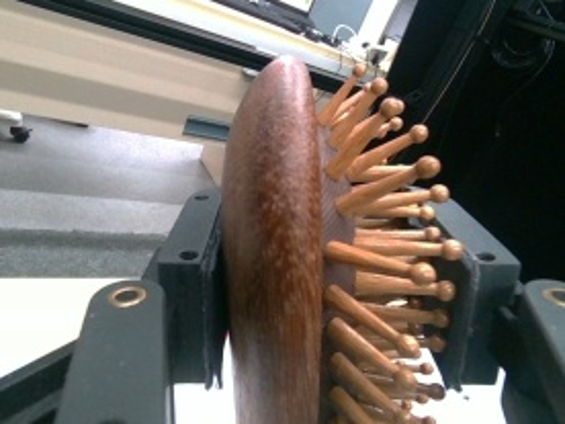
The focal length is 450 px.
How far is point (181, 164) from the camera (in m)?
1.969
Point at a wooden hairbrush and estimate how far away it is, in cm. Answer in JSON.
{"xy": [334, 285], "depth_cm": 8.7}
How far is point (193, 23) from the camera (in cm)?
118.5
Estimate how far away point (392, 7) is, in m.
4.348
